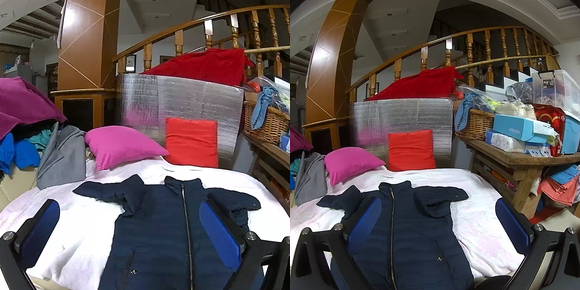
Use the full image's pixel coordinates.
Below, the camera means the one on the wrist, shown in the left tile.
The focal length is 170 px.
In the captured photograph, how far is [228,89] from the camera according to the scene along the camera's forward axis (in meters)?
1.119

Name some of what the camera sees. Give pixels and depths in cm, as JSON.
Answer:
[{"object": "pink pillow", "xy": [123, 146], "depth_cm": 82.1}, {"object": "navy quilted zip jacket", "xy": [163, 240], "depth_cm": 44.1}, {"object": "red cushion", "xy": [191, 145], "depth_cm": 115.0}, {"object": "silver-wrapped box", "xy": [182, 103], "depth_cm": 124.3}, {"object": "white blanket", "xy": [80, 243], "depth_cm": 41.0}]

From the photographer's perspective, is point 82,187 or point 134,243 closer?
point 134,243

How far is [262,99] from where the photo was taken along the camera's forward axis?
784 mm

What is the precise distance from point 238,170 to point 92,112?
4.432 ft

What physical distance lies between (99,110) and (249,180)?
3.696ft

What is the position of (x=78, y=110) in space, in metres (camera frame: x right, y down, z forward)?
(-0.499, -0.268, 1.150)

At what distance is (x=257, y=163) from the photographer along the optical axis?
1213mm

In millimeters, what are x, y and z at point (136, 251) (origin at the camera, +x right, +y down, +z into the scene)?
(-18, 299, 395)

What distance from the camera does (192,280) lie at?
0.998 feet

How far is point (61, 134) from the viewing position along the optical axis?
0.913 m

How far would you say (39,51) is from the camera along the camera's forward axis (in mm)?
3937

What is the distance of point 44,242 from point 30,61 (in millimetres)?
5665

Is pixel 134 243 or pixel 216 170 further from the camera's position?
pixel 216 170

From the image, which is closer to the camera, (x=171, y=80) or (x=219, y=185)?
(x=219, y=185)

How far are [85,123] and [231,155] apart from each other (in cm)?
121.3

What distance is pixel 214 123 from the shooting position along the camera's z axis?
121.9 centimetres

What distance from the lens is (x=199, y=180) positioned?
0.753 meters
